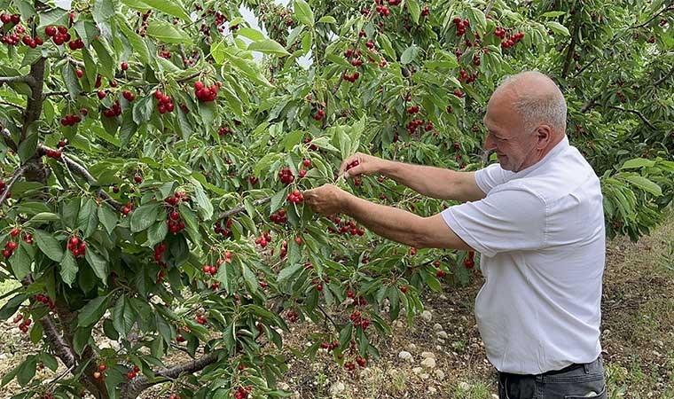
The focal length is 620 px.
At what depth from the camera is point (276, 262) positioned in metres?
3.64

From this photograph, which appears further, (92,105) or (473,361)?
(473,361)

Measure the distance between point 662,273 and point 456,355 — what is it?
9.20ft

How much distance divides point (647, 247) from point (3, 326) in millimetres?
6691

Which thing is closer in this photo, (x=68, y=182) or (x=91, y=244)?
(x=91, y=244)

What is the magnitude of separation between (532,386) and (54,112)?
6.79ft

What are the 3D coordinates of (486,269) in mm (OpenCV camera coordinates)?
(573, 270, 2363)

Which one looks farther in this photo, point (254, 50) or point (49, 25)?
point (254, 50)

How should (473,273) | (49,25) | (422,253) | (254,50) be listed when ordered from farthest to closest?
(473,273) → (422,253) → (254,50) → (49,25)

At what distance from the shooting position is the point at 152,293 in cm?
227

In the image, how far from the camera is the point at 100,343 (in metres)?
4.82

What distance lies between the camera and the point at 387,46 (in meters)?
2.75

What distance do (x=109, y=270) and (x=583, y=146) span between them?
148 inches

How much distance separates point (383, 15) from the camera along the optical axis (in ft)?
9.45

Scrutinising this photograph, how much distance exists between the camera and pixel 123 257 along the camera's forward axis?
211 centimetres

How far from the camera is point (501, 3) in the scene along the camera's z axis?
3.03 meters

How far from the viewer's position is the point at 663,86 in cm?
482

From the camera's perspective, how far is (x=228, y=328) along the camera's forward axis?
102 inches

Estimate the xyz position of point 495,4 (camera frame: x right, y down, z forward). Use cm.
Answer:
(78, -96, 304)

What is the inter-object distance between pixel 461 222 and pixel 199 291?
141 centimetres

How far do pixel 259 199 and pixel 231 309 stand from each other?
2.26 ft

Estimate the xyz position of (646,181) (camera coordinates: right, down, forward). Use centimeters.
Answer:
(126, -7, 252)

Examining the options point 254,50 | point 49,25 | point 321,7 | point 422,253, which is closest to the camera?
point 49,25
